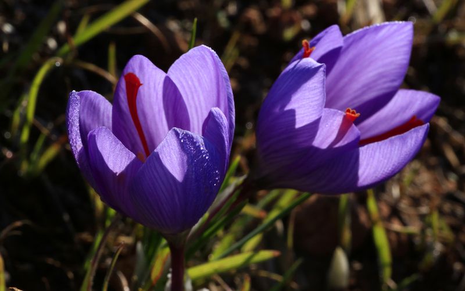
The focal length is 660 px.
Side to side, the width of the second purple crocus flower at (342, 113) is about 3.9 cm.
